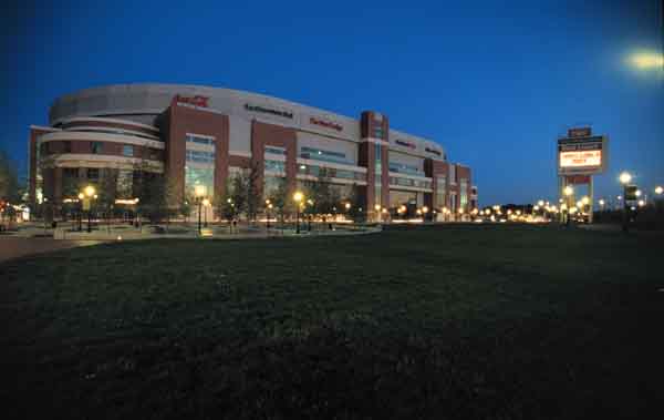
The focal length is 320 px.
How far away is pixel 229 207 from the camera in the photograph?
41.2m

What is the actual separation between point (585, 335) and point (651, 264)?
500 inches

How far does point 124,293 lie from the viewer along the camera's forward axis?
832cm

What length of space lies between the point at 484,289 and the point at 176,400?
26.5ft

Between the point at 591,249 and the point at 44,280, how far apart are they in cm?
2769

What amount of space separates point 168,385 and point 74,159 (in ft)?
228

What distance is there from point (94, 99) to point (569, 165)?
4414 inches

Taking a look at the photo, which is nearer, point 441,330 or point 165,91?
point 441,330

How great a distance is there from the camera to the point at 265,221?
232ft

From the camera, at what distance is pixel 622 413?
3.30 m

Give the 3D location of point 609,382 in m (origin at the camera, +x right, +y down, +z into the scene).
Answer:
(3.42, 2.13, 3.91)

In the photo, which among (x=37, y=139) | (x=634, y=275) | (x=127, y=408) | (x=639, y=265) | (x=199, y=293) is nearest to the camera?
(x=127, y=408)

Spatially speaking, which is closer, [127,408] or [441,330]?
[127,408]

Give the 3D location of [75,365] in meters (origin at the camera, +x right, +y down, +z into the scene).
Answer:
(-3.51, 2.12, 4.34)

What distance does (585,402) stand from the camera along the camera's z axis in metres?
3.50

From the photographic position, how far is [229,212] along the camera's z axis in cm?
4091

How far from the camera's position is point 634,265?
13539 millimetres

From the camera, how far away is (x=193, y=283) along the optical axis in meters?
9.49

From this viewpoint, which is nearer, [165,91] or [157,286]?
[157,286]

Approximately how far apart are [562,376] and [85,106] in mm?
103371

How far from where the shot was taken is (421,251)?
19484mm

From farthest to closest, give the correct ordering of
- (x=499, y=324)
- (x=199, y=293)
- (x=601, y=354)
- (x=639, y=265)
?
(x=639, y=265), (x=199, y=293), (x=499, y=324), (x=601, y=354)

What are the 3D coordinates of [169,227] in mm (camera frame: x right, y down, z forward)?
(-21903, 2392, 42781)
